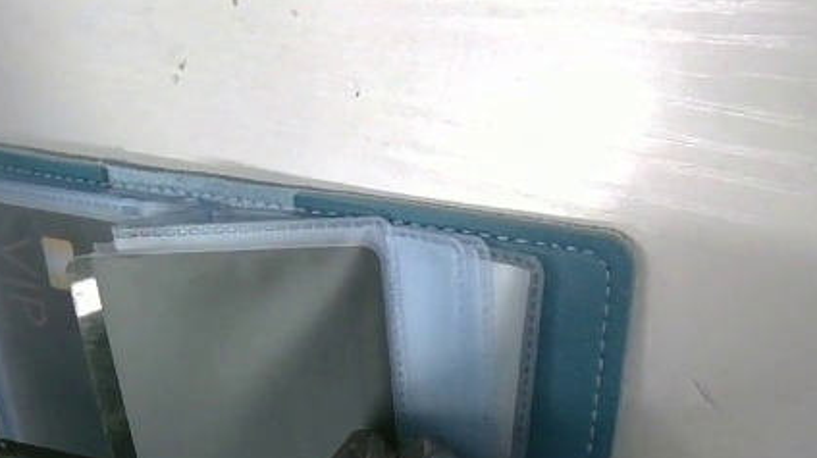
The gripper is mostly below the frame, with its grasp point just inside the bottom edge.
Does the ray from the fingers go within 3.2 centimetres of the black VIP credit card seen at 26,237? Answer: no
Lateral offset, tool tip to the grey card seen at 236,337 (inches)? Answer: In the left-right direction, the grey card seen at 236,337 is displaced from the claw by 1.2 inches to the left.
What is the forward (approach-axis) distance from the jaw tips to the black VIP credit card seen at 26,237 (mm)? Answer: Only counting the approach direction, the black VIP credit card seen at 26,237 is forward of the fingertip plane by 50 millimetres.
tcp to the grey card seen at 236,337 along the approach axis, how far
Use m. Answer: For the fingertips to be even with the grey card seen at 236,337, the arm must advance 0.015 metres.
